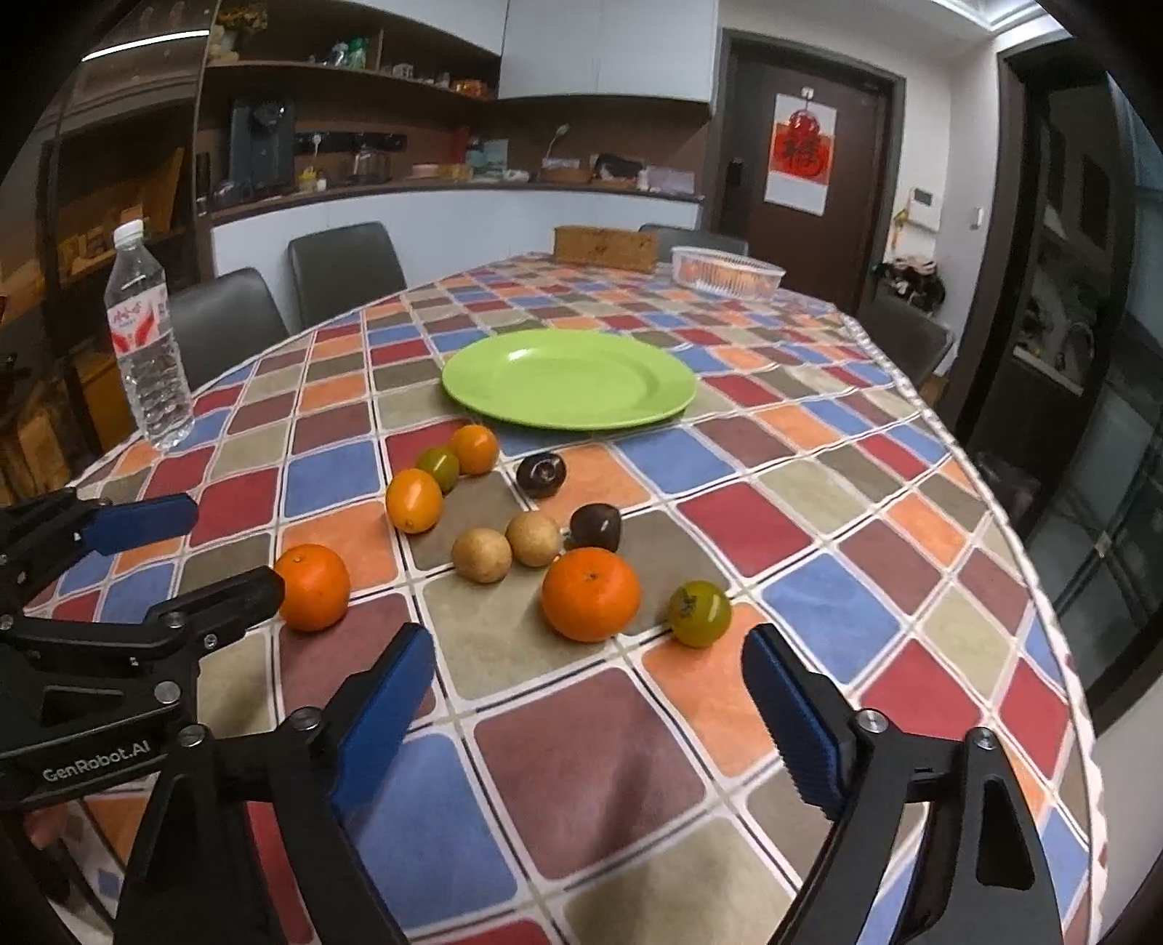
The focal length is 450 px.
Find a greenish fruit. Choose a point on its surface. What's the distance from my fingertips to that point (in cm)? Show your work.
Where the fingertips would meet: at (592, 624), depth: about 12.9 cm
Greenish fruit: at (700, 613), depth: about 17.9 cm
Forward = object depth - fingertip depth = 17.9 - 12.9 = 5.0 cm
Right of the fingertips: about 4.5 cm
Down from the fingertips: about 1.0 cm
Total distance = sqrt(forward^2 + right^2 + down^2) = sqrt(5.0^2 + 4.5^2 + 1.0^2) = 6.8 cm
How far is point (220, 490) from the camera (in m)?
0.24
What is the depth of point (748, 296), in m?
0.84
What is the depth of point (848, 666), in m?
0.18
